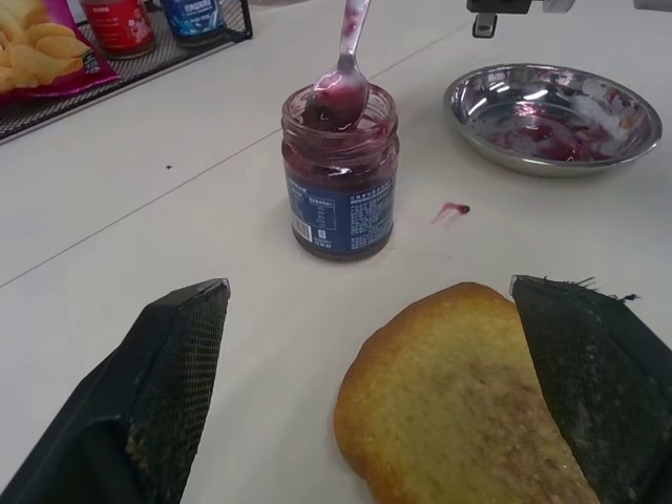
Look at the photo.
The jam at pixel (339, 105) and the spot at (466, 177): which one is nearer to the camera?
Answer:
the jam at pixel (339, 105)
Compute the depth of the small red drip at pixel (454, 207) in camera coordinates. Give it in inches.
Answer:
10.1 in
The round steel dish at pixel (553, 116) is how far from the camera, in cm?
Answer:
31.7 cm
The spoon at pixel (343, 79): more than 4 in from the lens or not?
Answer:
yes
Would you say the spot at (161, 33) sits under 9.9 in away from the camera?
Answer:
no
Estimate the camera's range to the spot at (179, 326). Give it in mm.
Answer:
71 mm
